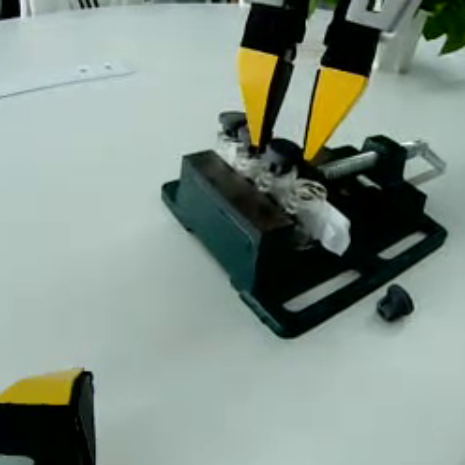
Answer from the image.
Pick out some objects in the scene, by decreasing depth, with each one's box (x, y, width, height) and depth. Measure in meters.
1. small black knob: [219, 111, 29, 28]; 0.224 m
2. small black knob: [262, 139, 40, 37]; 0.205 m
3. small black knob: [377, 285, 37, 37]; 0.199 m

